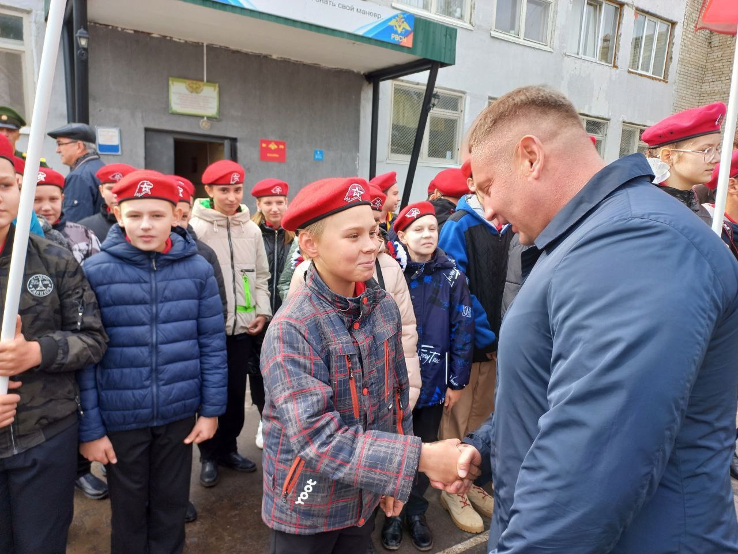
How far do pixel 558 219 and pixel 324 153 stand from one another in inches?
315

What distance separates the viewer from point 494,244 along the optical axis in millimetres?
3352

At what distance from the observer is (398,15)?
23.0ft

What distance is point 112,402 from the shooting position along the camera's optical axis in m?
2.25

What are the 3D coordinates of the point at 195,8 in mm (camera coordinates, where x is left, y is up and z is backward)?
(2132, 3295, -5938)

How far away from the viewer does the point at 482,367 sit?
3480mm

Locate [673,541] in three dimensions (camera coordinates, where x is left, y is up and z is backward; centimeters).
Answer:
(-60, -52, -95)

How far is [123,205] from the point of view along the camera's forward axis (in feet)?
7.70

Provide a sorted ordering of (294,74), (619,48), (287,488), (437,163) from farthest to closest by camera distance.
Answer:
1. (619,48)
2. (437,163)
3. (294,74)
4. (287,488)

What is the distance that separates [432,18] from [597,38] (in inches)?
213

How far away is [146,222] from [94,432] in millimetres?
986

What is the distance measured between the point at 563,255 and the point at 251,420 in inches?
155

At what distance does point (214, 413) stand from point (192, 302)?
23.2 inches

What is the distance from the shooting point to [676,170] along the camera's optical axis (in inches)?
114

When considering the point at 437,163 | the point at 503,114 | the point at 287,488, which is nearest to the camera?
the point at 503,114

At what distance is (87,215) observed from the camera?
4.24 meters

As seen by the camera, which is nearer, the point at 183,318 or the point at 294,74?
the point at 183,318

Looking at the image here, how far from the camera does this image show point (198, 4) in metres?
5.68

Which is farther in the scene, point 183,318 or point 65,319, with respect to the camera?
point 183,318

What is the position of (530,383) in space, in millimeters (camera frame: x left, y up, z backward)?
(-352, -232, -1053)

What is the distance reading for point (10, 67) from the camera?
6.24 meters

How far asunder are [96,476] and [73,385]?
1.68 m

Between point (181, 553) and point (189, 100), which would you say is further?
point (189, 100)
